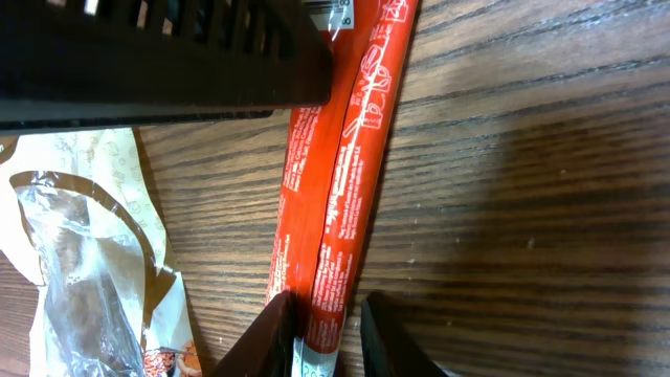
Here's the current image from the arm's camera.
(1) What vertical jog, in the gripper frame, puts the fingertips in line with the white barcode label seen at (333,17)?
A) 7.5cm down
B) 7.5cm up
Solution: B) 7.5cm up
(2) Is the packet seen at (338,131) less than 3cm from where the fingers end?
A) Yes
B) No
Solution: B) No
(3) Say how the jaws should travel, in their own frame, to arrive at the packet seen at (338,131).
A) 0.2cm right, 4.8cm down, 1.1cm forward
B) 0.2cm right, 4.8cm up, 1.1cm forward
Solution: B) 0.2cm right, 4.8cm up, 1.1cm forward
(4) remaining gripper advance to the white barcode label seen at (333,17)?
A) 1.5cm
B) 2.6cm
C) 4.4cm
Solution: B) 2.6cm
